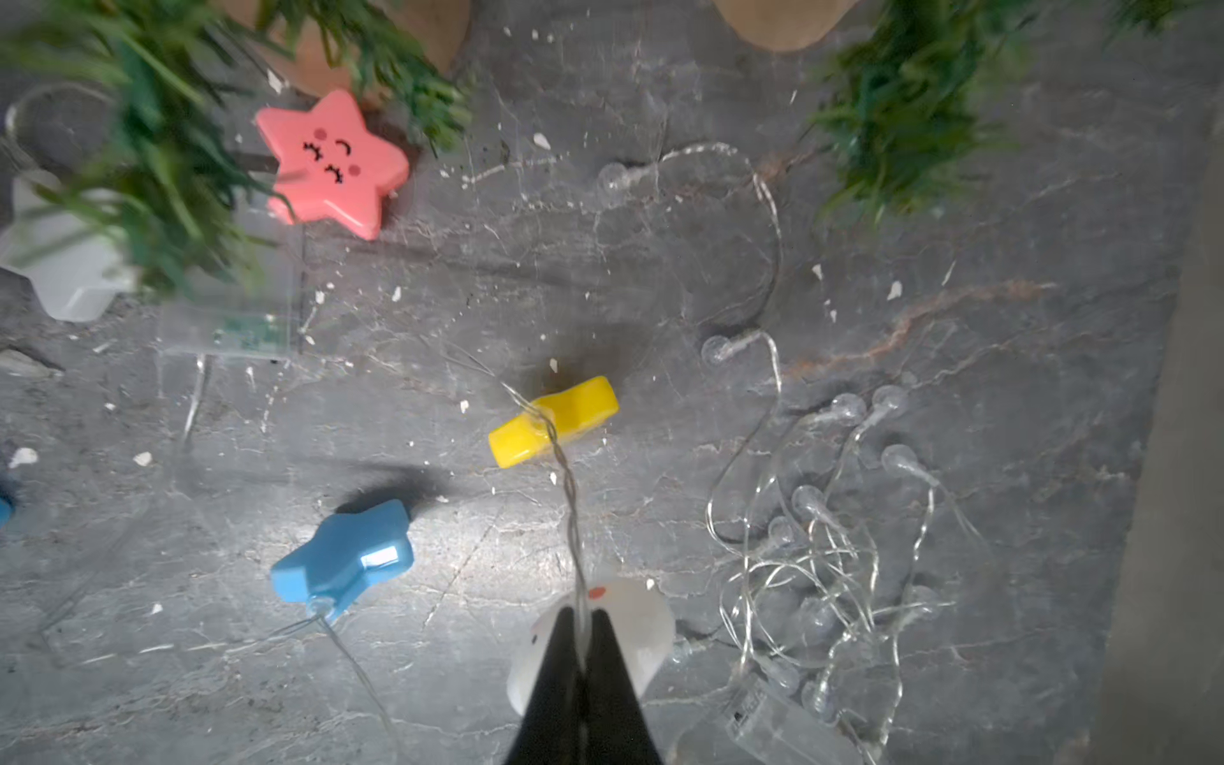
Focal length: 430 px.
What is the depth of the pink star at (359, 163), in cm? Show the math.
Real span ≈ 5.5 cm
Opposite edges: (277, 176), (406, 156)
Span in pixels = √((406 - 277)² + (176 - 156)²) = 131 px
Distance from the camera = focal length × real span / span in pixels = 430 × 5.5 / 131 = 18.1 cm
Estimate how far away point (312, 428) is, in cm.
21.5
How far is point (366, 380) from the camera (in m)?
0.216
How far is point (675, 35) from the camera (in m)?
0.215
